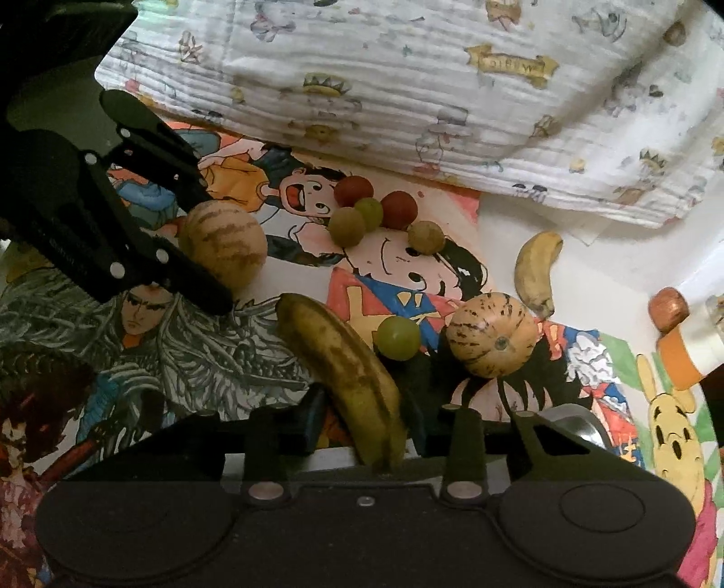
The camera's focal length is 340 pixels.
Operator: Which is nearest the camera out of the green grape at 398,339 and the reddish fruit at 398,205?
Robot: The green grape, it seems.
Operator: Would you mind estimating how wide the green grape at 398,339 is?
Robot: 1.0 inches, roughly.
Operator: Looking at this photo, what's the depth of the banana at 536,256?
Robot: Somewhere near 10.6 inches.
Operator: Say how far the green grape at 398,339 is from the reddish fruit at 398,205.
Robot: About 4.8 inches apart.
